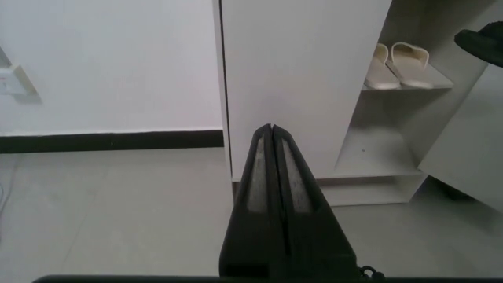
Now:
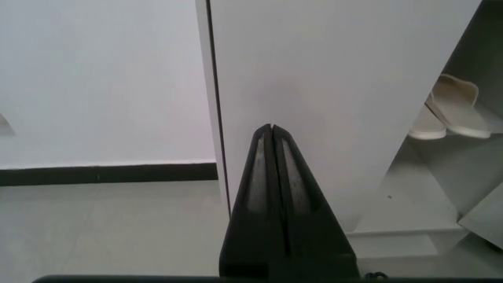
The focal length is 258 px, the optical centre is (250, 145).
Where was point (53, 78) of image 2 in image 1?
[80, 49]
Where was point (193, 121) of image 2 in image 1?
[198, 90]
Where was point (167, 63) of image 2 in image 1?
[177, 36]
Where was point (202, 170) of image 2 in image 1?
[207, 137]
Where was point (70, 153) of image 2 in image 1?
[88, 121]
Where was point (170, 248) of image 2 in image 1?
[179, 199]
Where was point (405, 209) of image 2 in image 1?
[375, 159]
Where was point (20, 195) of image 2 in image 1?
[43, 159]
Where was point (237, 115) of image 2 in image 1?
[239, 58]
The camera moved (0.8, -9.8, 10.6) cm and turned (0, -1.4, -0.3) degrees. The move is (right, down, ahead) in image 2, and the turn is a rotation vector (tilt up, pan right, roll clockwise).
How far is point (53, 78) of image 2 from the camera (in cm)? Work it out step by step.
In image 1: (80, 49)
Lens distortion: small
Corrected for the turn = (80, 49) rotated by (0, 1.4, 0.3) degrees = (89, 50)
Disparity in x = 89 - 53 = 36 px
Pixels from centre = 89 - 250 = -161 px
Depth = (focal length × move right - pixels from centre × move ahead) / disparity = (258 × 0.8 - (-161) × 10.6) / 36 = (206.4 - (-1706.6)) / 36 = 1913 / 36 = 53.1 cm
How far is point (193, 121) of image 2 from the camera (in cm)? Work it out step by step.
In image 1: (198, 90)
Lens distortion: small
Corrected for the turn = (198, 90) rotated by (0, 1.4, 0.3) degrees = (205, 90)
Disparity in y = 90 - 121 = -31 px
Pixels from centre = 90 - 145 = -55 px
Depth = (focal length × move down - pixels from centre × move ahead) / disparity = (258 × (-9.8) - (-55) × 10.6) / (-31) = (-2528.4 - (-583)) / (-31) = -1945.4 / (-31) = 62.8 cm
